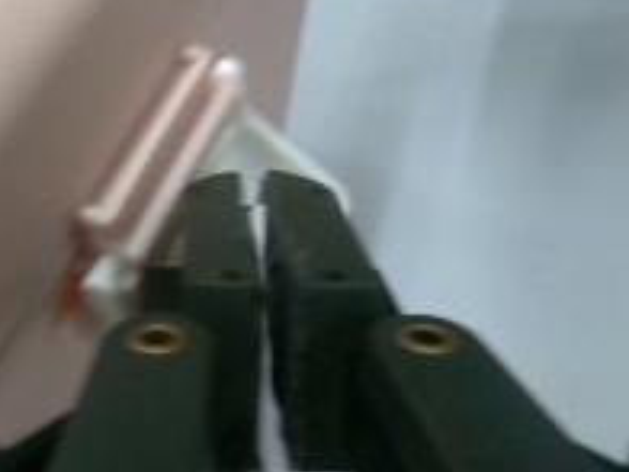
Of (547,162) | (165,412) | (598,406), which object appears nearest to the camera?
(165,412)

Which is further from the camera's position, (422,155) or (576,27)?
(576,27)

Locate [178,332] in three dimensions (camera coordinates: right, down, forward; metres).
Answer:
(-0.015, 0.010, 0.074)

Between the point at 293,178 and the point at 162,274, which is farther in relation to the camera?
the point at 293,178

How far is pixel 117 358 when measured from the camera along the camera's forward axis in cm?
6.9

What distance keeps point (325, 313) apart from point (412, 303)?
15.0cm

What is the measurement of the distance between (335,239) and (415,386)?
2.9 centimetres

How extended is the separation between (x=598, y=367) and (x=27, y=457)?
0.201m

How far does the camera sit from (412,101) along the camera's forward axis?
0.270m

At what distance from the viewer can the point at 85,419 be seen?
60mm

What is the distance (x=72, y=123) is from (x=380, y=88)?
0.205 metres

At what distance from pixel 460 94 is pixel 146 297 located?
213 millimetres

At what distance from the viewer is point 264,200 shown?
0.103 m

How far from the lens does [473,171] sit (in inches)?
10.11

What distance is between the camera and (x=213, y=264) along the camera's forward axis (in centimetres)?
8.3

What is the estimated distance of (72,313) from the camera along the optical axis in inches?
3.67

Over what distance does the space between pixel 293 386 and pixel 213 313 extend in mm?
13

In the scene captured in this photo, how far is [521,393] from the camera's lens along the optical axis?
0.226 feet

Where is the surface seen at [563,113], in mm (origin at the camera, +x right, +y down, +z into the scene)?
(91, -45, 275)

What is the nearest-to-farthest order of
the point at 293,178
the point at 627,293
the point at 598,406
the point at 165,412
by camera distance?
the point at 165,412 < the point at 293,178 < the point at 598,406 < the point at 627,293

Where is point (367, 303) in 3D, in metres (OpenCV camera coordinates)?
(0.006, 0.008, 0.083)

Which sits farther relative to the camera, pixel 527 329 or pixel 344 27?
pixel 344 27

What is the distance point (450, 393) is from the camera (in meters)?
0.068
